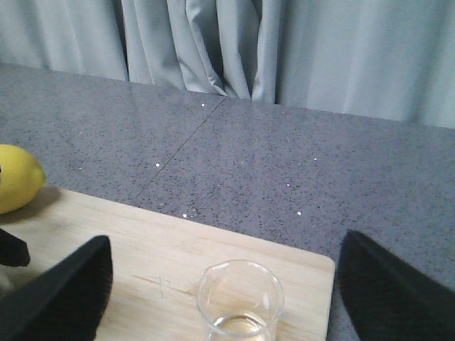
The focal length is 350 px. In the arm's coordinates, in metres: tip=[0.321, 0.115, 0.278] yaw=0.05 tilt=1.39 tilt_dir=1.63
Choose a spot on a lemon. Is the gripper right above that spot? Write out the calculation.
Lemon: at (23, 177)
Going straight down, the gripper lands: below the picture
Error right in the picture ≈ -0.187 m
Error up in the picture ≈ 0.184 m
Picture right, in the arm's axes = (cos(yaw), sin(yaw)) = (cos(0.05), sin(0.05)) = (0.999, 0.050)
Picture up, in the arm's axes = (-sin(yaw), cos(yaw)) = (-0.050, 0.999)
Move = error right × picture right + error up × picture up = -0.187 × (0.999, 0.050) + 0.184 × (-0.050, 0.999) = (-0.196, 0.174) m
Target = tip + move = (0.321, 0.115) + (-0.196, 0.174) = (0.125, 0.289) m
Distance to move = √((-0.196)² + 0.174²) = 0.262 m
Lined up (within 0.02 m)? 0.262 ≥ 0.02, so no
